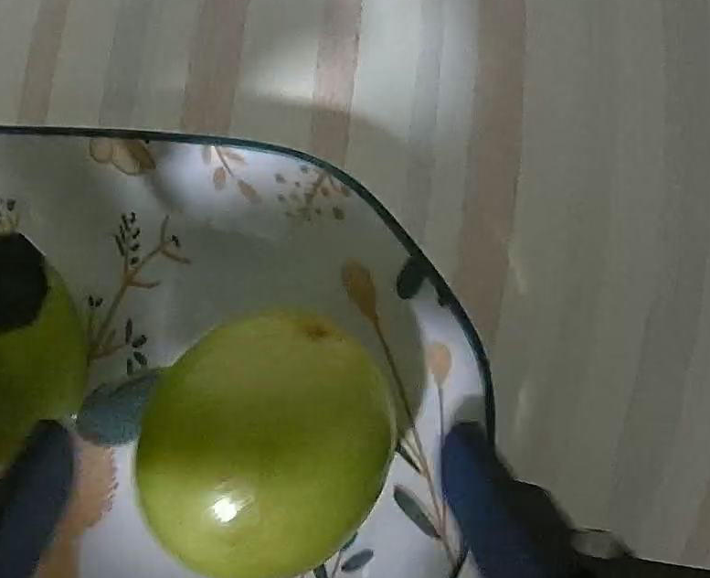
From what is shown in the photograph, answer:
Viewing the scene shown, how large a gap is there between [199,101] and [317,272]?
0.06m

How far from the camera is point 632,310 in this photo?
14.5 cm

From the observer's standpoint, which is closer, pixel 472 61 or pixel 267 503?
pixel 267 503

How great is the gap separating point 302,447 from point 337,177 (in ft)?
0.19

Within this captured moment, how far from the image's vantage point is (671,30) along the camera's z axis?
13.7 cm

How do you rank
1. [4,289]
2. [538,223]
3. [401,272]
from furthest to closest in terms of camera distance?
[538,223] → [401,272] → [4,289]

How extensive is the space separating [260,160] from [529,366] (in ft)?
0.29

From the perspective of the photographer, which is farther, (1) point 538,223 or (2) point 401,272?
(1) point 538,223

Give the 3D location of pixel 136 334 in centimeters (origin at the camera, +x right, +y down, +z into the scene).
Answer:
(-6.2, 1.3, 15.2)

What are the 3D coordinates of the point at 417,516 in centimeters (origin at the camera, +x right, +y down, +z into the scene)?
(1.7, 5.7, 13.6)

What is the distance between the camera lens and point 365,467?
0.11 m

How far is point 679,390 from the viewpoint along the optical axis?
0.475 ft

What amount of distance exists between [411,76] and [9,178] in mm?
120

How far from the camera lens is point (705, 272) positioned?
142 millimetres

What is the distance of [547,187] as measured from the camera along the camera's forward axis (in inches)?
5.71

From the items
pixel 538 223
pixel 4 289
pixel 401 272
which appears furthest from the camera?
pixel 538 223

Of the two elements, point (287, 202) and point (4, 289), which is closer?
point (4, 289)

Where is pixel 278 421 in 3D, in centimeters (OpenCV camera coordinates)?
(-1.4, 2.4, 10.1)

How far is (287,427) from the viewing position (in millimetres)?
101

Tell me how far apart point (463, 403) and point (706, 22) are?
13.6 centimetres

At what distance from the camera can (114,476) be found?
0.514 ft

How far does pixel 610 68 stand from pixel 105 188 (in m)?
0.14

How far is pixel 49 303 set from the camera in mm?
123
